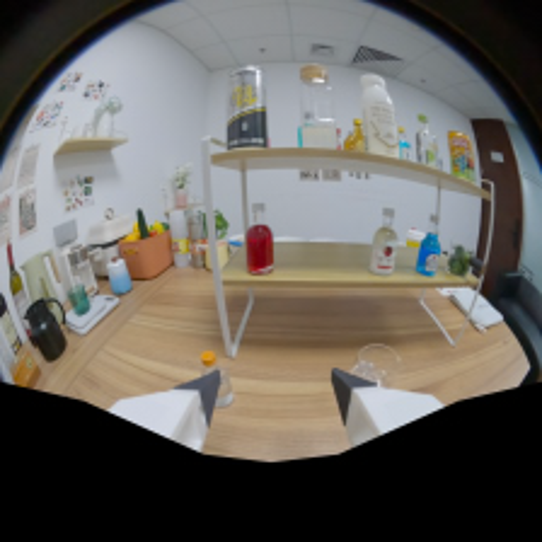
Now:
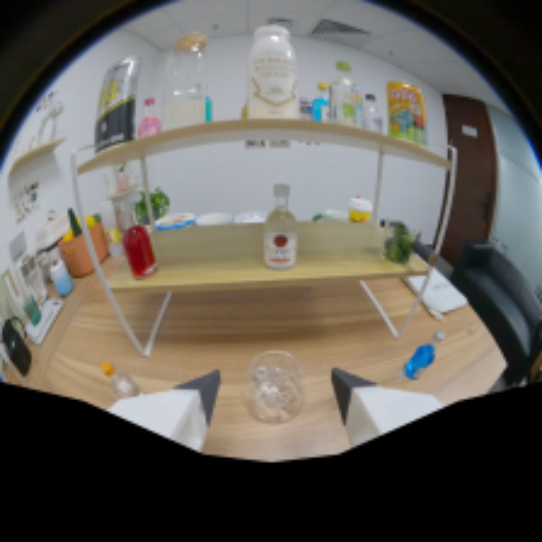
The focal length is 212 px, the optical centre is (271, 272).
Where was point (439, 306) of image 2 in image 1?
[482, 321]
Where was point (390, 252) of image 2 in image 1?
[454, 267]
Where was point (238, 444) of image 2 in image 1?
[333, 435]
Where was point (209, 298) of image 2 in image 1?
[291, 310]
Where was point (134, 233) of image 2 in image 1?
[260, 231]
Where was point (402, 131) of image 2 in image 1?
[460, 172]
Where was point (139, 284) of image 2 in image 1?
[255, 278]
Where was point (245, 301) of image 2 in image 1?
[326, 314]
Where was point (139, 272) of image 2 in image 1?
[256, 268]
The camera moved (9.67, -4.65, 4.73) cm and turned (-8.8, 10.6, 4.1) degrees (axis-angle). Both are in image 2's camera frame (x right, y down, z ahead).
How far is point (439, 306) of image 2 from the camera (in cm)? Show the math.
In image 1: (482, 321)
Lens distortion: too large to triangulate
Estimated depth ≈ 38.4 cm
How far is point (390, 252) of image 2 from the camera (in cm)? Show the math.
In image 1: (454, 267)
Lens distortion: too large to triangulate
Estimated depth ≈ 26.9 cm
